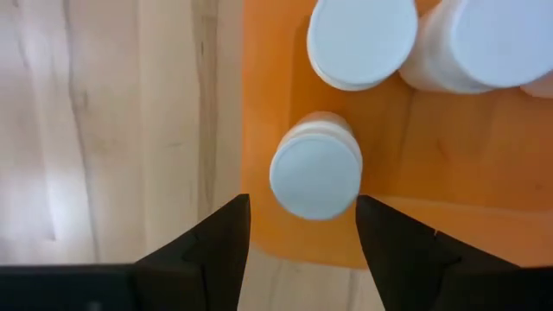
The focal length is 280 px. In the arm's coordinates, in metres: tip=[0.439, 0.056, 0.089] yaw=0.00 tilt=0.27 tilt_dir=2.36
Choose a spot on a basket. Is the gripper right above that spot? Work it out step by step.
Basket: pixel (449, 173)
Going straight down, the gripper lands at: (305, 204)
Error right in the picture ≈ 0.080 m
Error up in the picture ≈ 0.000 m
Picture right, in the arm's axes = (cos(yaw), sin(yaw)) = (cos(0.00), sin(0.00)) = (1.000, 0.000)
Picture up, in the arm's axes = (-sin(yaw), cos(yaw)) = (0.000, 1.000)
Move = error right * picture right + error up * picture up = 0.080 * (1.000, 0.000) + 0.000 * (0.000, 1.000) = (0.080, 0.000) m
Target = tip + move = (0.439, 0.056) + (0.080, 0.000) = (0.519, 0.056) m
Length of the move = sqrt(0.080^2 + 0.000^2) = 0.080 m
Lined up (within 0.02 m)? 0.080 >= 0.02, so no
